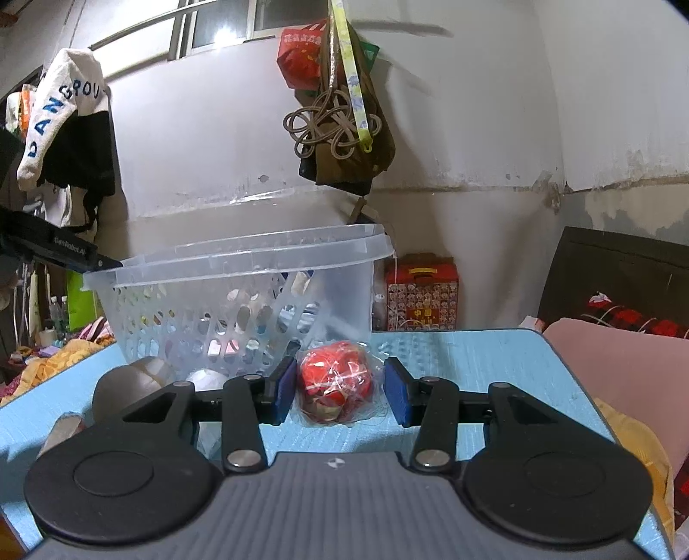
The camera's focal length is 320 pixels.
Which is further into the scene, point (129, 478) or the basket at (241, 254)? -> basket at (241, 254)
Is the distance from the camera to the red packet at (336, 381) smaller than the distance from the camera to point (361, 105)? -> Yes.
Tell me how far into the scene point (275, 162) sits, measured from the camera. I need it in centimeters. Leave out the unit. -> 106
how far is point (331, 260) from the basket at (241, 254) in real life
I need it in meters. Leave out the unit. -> 0.06
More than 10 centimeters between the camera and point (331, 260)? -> Yes.
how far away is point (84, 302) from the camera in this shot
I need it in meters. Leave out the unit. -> 0.95
